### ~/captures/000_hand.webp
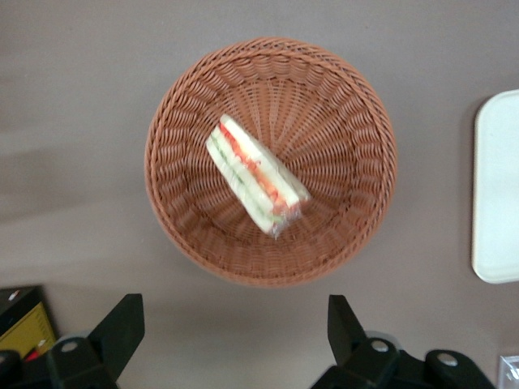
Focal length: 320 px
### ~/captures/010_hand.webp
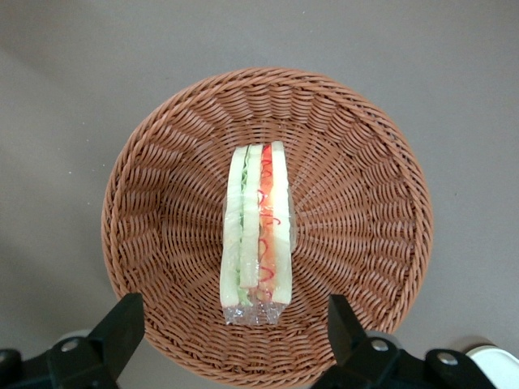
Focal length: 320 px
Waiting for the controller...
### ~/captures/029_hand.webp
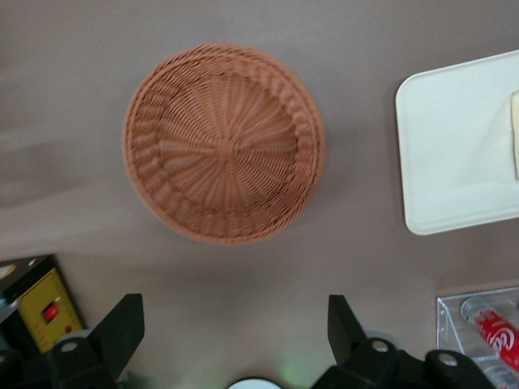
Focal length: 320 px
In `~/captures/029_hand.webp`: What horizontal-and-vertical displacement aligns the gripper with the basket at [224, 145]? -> left 4.4 cm, up 7.9 cm
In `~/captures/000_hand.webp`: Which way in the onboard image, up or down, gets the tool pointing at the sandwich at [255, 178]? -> up
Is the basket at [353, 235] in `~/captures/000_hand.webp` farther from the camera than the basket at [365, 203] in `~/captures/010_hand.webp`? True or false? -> true
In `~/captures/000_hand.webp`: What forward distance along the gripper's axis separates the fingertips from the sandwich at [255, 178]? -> 16.6 cm
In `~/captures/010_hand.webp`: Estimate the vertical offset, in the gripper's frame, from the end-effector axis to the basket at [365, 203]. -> up 2.2 cm
